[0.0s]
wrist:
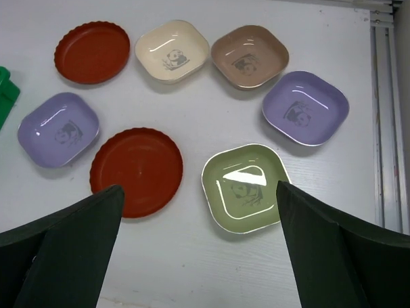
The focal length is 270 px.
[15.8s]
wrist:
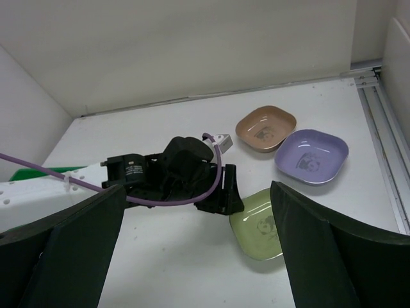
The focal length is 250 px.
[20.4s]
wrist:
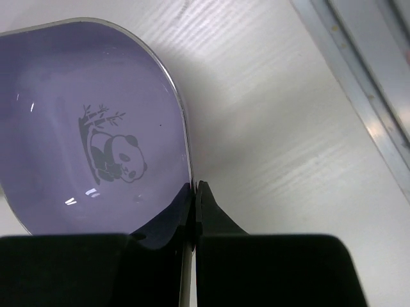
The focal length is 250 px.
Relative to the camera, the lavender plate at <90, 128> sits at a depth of 18cm.
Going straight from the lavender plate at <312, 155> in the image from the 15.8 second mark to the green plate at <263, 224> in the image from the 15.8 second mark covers 21cm.
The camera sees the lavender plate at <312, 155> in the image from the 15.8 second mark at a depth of 61cm.
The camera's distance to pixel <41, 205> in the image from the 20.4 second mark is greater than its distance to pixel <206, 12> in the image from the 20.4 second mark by 3cm.
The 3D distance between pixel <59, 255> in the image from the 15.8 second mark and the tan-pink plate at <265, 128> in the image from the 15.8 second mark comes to 67cm.
